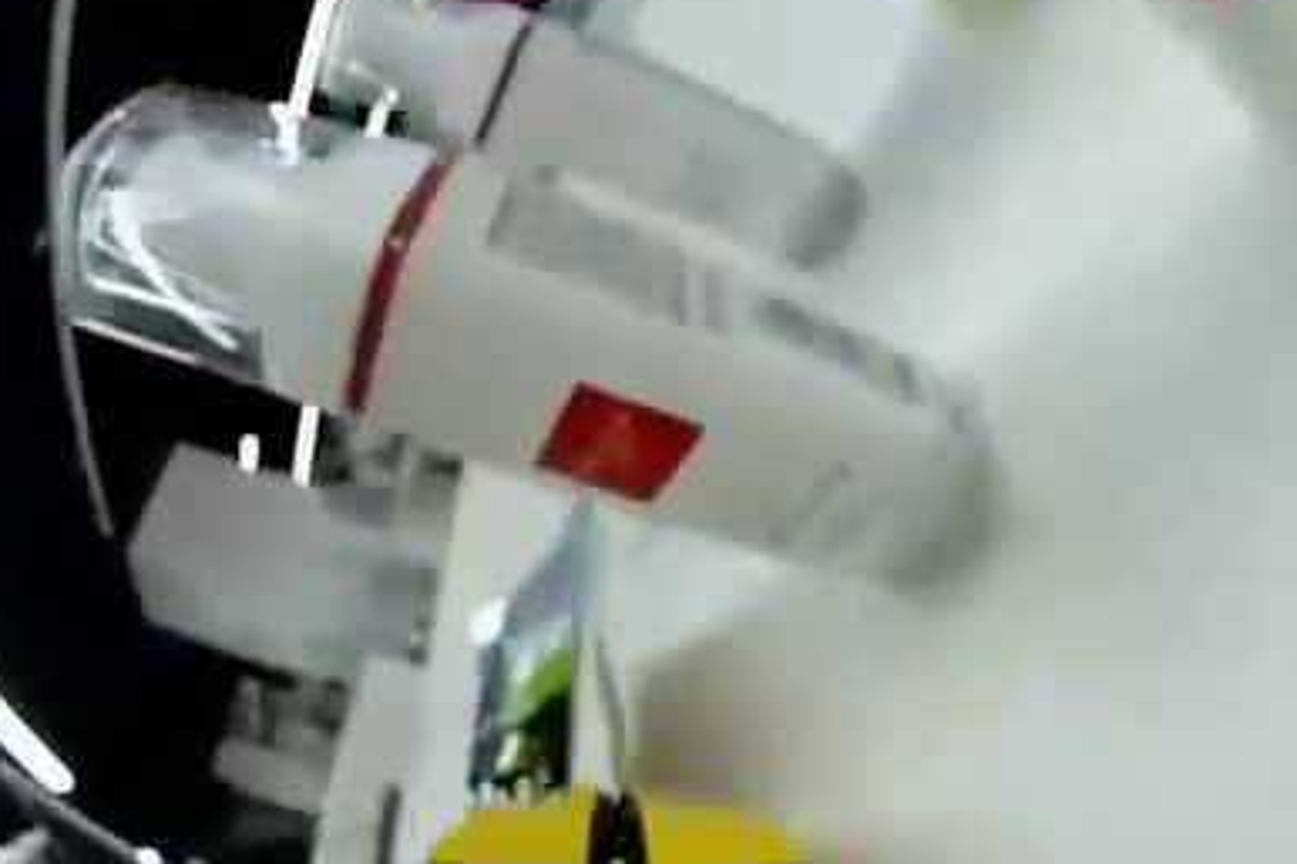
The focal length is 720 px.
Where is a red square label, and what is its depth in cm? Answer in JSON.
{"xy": [619, 445], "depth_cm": 8.0}
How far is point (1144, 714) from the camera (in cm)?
6.0
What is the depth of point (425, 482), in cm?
348.6
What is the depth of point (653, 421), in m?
0.077
